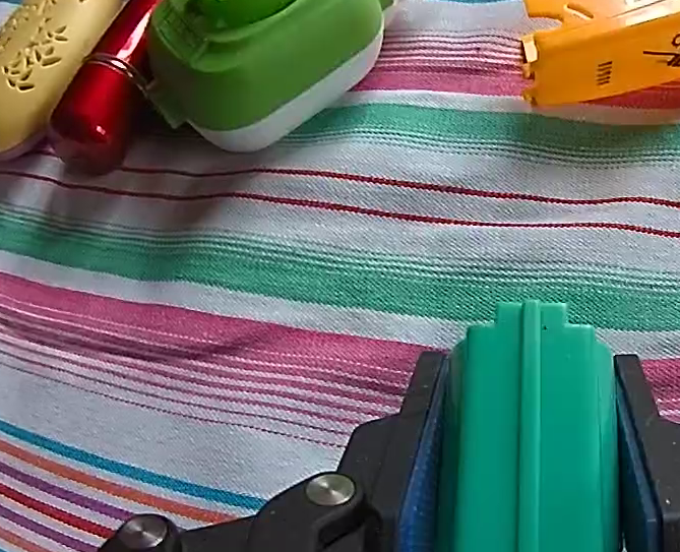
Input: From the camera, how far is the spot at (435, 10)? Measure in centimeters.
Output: approximately 17.6 centimeters
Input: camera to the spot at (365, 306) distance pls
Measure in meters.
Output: approximately 0.138 meters
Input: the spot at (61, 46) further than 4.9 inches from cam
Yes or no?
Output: yes
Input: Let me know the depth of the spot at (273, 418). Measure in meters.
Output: approximately 0.131 meters
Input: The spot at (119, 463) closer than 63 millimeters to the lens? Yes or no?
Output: no
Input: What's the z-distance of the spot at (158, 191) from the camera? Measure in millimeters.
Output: approximately 165 millimeters
